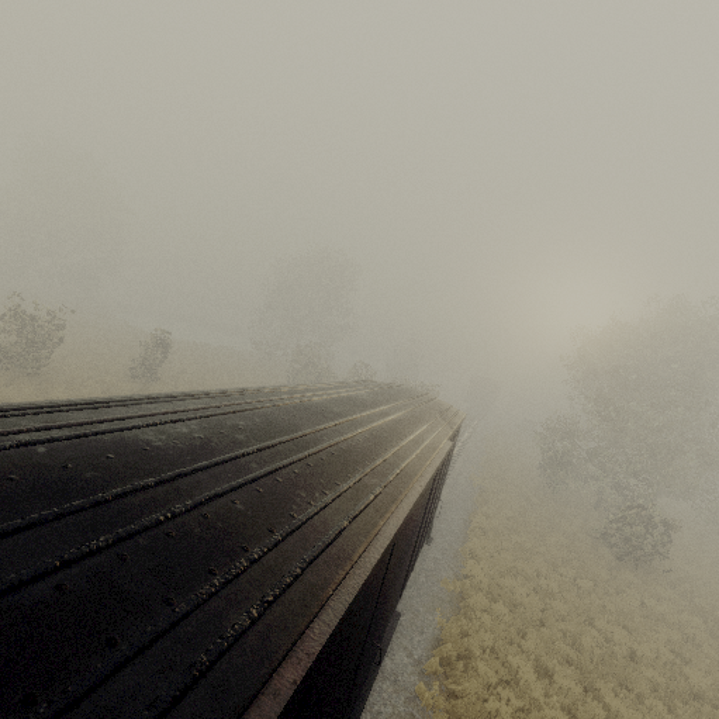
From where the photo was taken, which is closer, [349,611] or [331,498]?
[349,611]

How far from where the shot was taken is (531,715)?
976 cm

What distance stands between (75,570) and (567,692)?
1297cm

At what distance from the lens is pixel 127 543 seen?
2.39 m

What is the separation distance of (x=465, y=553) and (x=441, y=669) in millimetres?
6844

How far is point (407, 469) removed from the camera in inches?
234

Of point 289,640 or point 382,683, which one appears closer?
point 289,640

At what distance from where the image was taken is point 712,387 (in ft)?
91.1

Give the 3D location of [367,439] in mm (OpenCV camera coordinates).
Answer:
(109, 1097, 6331)

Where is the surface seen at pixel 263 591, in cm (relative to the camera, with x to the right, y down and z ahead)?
(-53, 127, 257)

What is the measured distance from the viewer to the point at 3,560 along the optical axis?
1962 mm

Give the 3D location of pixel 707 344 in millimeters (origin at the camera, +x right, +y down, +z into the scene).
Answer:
(20817, -991, 27600)

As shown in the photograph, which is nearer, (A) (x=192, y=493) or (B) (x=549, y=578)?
(A) (x=192, y=493)

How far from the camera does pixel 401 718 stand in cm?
868

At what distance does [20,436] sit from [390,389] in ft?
33.1

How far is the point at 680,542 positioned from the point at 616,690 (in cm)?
2023

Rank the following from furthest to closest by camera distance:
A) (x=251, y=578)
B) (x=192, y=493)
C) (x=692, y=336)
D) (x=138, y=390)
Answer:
(x=692, y=336) → (x=138, y=390) → (x=192, y=493) → (x=251, y=578)

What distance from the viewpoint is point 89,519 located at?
2.42m

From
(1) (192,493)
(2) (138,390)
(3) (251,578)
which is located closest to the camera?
(3) (251,578)

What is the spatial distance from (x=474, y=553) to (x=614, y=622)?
4.60 meters

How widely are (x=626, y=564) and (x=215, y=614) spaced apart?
23419mm
